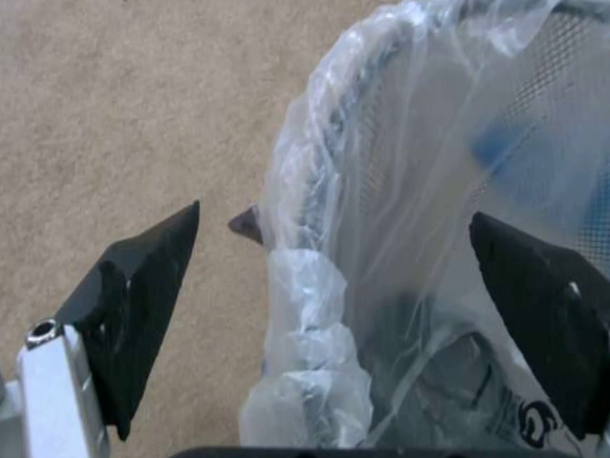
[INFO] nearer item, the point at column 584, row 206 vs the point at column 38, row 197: The point at column 584, row 206
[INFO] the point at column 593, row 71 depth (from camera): 17.0 centimeters
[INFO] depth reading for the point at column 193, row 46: 51.1 centimeters
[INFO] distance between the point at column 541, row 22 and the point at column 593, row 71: 3.5 centimeters
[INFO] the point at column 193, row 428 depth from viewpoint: 32.3 centimeters
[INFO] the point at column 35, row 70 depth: 49.4 centimeters
